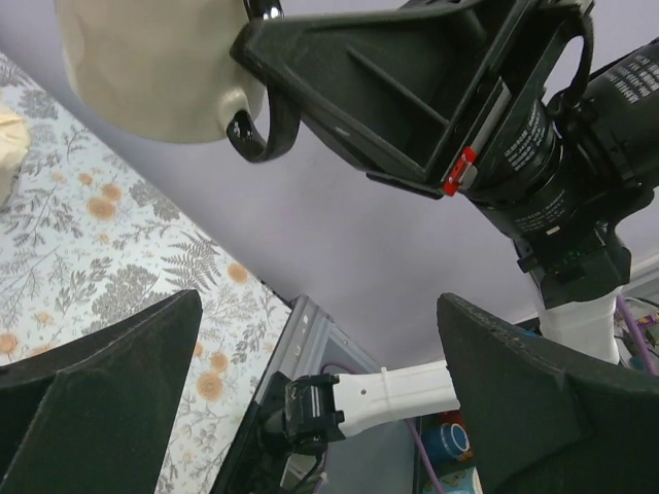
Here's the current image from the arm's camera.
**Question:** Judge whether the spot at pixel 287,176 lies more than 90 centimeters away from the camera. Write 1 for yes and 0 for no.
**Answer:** 0

